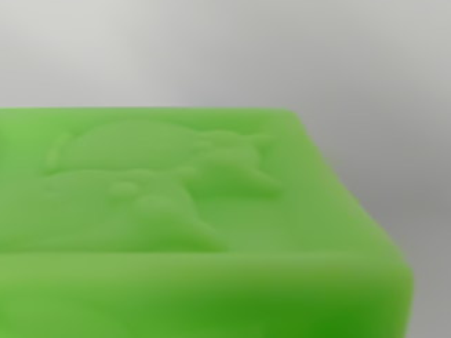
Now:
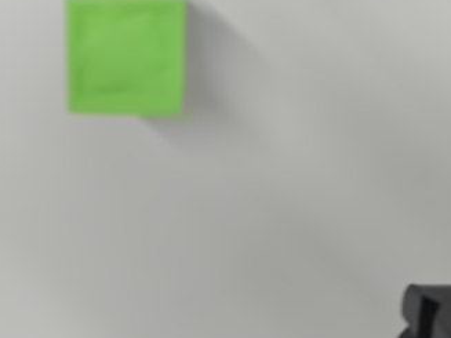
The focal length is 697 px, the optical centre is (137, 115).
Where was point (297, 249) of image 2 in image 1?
out of view
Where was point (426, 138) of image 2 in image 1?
out of view
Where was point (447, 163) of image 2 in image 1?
out of view
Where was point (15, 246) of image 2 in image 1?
out of view
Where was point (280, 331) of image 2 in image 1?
out of view
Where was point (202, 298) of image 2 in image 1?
out of view
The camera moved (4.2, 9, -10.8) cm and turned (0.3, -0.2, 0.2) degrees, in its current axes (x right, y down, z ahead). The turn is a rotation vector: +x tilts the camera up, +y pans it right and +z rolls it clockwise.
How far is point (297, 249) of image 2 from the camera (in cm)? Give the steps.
In image 1: out of view, so can't triangulate
Depth by eye ≈ 44.6 cm
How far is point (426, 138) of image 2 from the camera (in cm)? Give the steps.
In image 1: out of view, so can't triangulate
Depth by eye ≈ 42.8 cm
